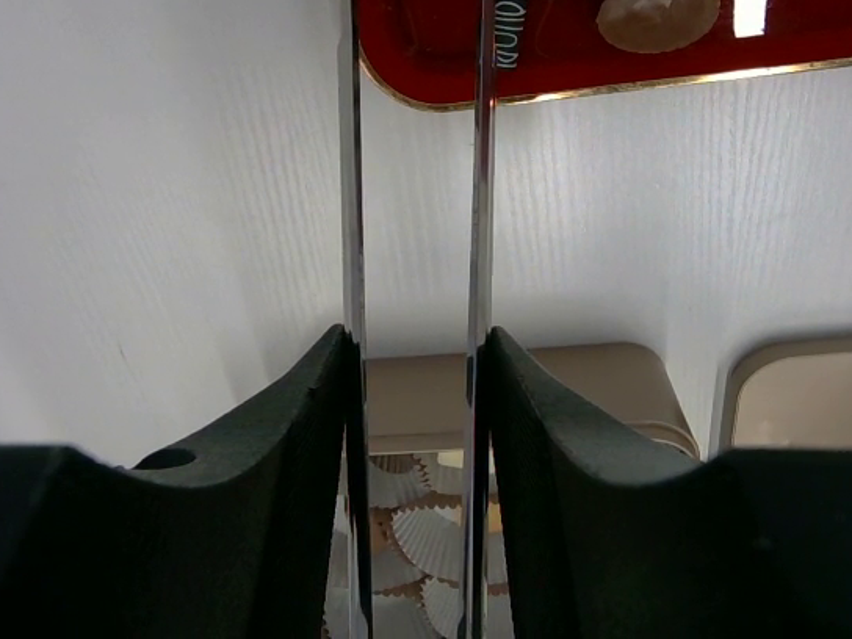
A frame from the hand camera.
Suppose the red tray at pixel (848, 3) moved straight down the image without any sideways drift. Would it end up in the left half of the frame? no
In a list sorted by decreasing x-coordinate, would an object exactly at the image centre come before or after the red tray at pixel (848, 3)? after
